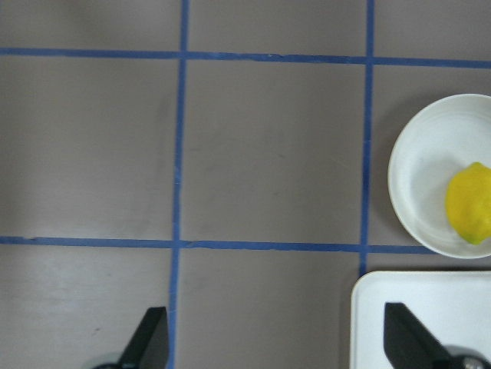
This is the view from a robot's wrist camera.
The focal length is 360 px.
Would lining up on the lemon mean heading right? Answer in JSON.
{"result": true}
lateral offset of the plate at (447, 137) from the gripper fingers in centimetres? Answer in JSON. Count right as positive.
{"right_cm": 23.7}
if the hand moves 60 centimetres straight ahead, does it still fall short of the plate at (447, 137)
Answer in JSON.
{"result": false}
